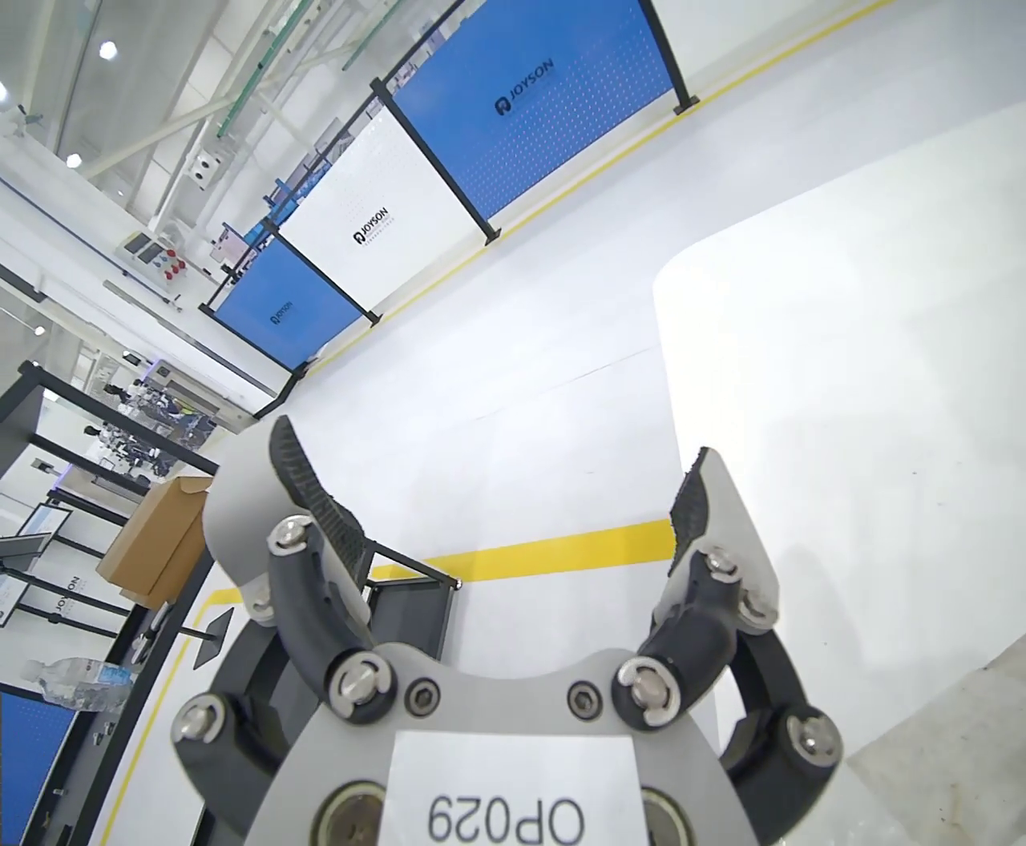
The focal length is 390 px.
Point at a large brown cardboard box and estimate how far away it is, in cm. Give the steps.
Pixel: (151, 559)
Opposite edges: (127, 597), (205, 476)
Apparent span = √((205 − 127)² + (597 − 476)²) = 144 px
True span ≈ 23.0 cm
Distance = focal length × true span / apparent span = 390 × 23.0 / 144 = 62.3 cm
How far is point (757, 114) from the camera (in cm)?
165.3
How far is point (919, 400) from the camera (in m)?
0.202
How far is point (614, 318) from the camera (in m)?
1.477
